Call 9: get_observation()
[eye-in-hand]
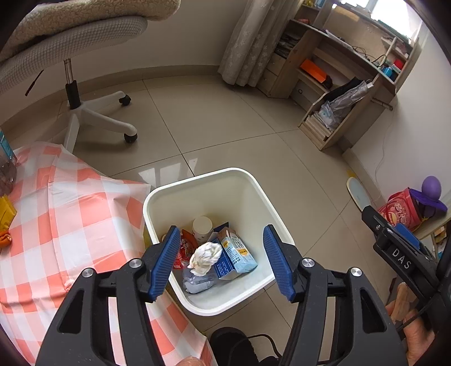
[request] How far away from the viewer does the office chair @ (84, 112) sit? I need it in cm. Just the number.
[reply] 47.6
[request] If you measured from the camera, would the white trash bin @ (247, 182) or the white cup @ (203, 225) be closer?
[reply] white trash bin
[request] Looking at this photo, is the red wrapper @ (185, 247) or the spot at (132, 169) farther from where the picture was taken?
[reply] spot at (132, 169)
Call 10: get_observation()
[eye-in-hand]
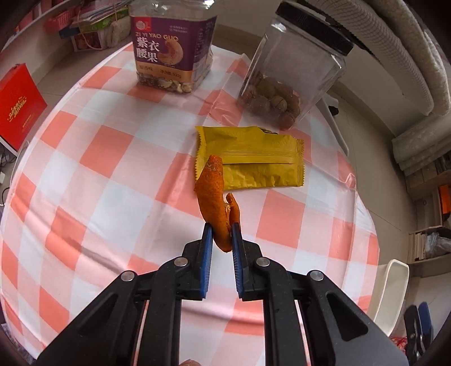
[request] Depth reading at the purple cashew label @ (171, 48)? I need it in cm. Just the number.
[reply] 13.8
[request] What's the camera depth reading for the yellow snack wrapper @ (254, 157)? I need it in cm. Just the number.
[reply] 17.7
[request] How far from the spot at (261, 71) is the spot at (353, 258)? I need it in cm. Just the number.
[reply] 28.3
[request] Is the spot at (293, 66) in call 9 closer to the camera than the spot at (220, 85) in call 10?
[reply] Nope.
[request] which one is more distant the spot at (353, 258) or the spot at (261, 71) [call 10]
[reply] spot at (353, 258)
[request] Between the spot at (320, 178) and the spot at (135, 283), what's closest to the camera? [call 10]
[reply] spot at (135, 283)
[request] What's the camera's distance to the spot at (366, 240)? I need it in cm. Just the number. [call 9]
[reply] 71.6
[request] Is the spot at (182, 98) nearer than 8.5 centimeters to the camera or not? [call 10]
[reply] Nope.
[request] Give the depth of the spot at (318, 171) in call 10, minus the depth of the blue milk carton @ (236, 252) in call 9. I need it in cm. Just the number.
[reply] -15.8
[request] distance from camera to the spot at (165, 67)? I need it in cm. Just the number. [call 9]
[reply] 96.0
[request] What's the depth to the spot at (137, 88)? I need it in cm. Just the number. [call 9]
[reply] 86.8
